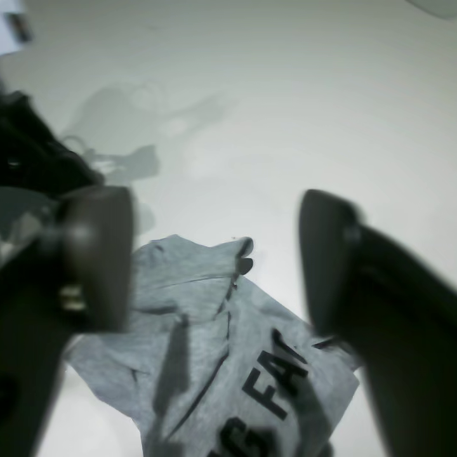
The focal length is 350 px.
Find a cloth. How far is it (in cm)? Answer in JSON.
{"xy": [223, 376], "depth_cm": 31.0}
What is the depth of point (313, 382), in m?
0.30
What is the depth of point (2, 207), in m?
0.41
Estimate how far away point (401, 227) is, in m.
0.36
